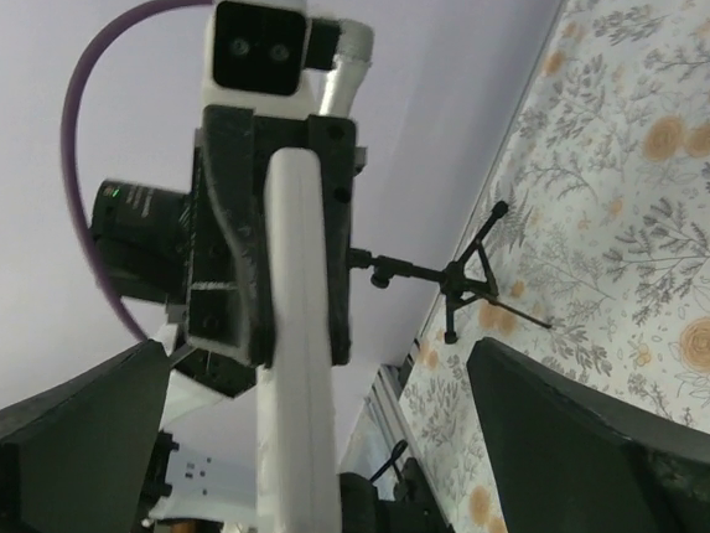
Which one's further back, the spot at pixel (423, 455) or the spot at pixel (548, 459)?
spot at pixel (423, 455)
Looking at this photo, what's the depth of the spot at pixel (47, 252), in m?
0.748
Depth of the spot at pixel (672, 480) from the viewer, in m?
0.064
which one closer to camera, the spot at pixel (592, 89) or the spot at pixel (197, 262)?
spot at pixel (197, 262)
